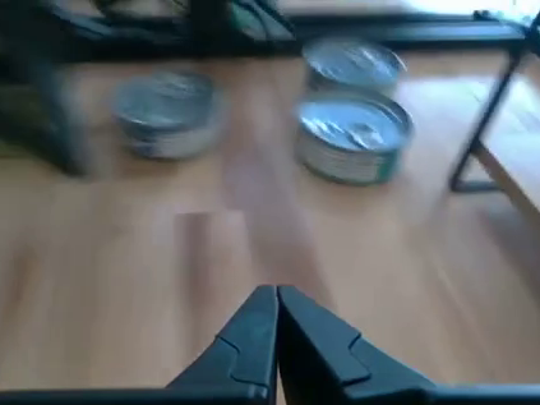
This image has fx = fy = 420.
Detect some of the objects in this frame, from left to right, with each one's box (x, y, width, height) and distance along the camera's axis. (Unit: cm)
- metal tin can: [115, 72, 108, 88], 31.2 cm
- metal tin can: [296, 89, 116, 96], 30.4 cm
- metal tin can: [303, 37, 103, 58], 37.7 cm

